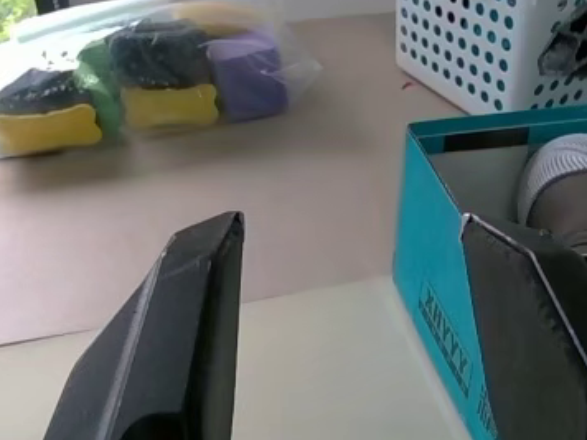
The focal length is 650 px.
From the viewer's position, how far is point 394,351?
308 mm

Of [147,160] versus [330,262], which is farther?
[147,160]

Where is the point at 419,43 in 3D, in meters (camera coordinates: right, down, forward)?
(0.103, -0.144, 0.526)

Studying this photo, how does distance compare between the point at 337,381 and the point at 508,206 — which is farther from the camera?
the point at 508,206

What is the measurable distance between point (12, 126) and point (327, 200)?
217 mm

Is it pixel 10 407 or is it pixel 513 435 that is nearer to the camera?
pixel 513 435

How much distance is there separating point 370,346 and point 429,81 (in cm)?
29.4

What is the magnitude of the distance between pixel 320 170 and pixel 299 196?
3.5 centimetres

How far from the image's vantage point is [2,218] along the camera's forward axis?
1.314ft

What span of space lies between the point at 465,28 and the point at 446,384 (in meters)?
0.293

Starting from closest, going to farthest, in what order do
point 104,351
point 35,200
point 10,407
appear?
point 104,351 < point 10,407 < point 35,200

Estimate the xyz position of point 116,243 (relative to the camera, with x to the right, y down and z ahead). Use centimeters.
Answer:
(-10.3, 1.4, 38.1)

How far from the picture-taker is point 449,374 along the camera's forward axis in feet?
0.927

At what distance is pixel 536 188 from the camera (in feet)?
1.025

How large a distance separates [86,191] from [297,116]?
0.174 metres

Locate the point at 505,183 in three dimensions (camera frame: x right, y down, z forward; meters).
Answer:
(0.108, -0.019, 0.330)

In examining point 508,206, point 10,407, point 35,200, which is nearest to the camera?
point 10,407

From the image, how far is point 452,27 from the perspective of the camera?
484 mm

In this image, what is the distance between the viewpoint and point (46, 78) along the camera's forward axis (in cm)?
43.6

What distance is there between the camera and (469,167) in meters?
0.320

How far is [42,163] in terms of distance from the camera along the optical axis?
452 mm

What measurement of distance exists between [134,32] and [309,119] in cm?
14.4

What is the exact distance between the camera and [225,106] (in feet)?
1.584
